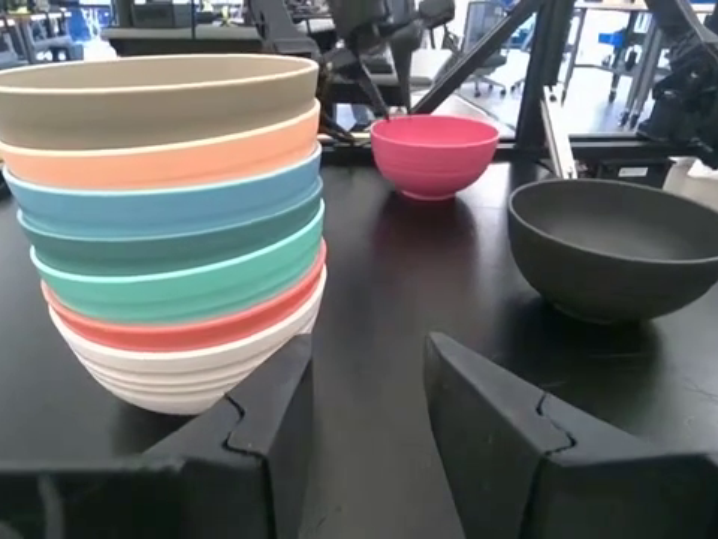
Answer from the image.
Input: Figure out the depth difference between pixel 421,160 and the closer pixel 126,262
Use centimeters. Roughly is fine. Just the number.
Output: 34
Input: depth of pixel 44,87
Use centimeters. Roughly is fine. Just the number.
Output: 21
Input: Depth of pixel 281,123 from the viewer? Use centimeters. Roughly is fine. Just the number.
Output: 19
Input: Range to pixel 488,177? Use centimeters. Roughly is fine. Just the number.
Output: 66
